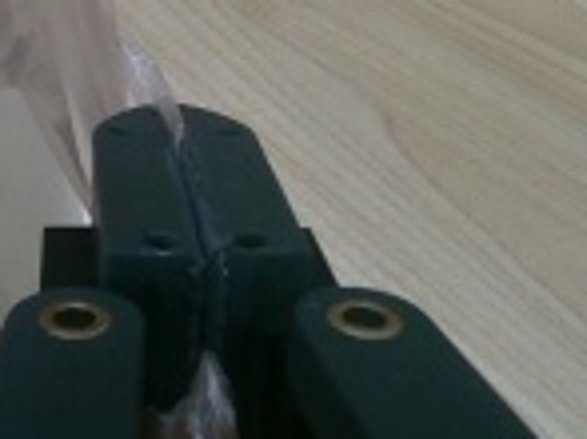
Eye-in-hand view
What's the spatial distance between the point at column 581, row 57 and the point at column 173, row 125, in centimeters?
15.1 centimeters

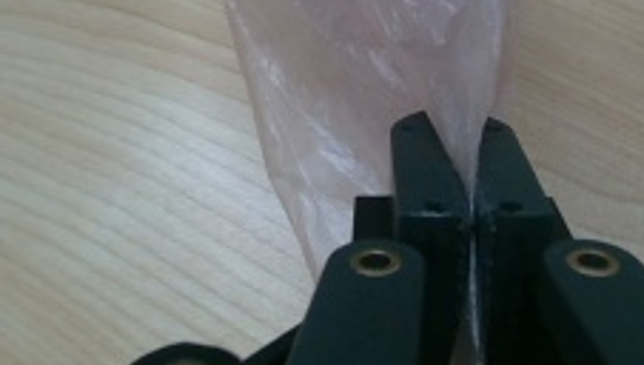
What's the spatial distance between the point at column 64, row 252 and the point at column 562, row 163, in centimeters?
12.6 centimeters

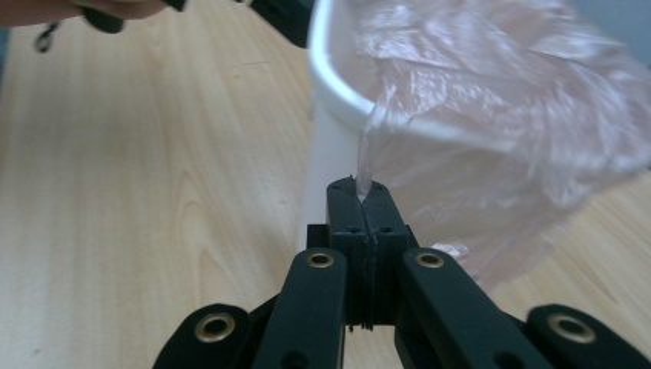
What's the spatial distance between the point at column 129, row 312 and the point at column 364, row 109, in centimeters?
18.9 centimeters

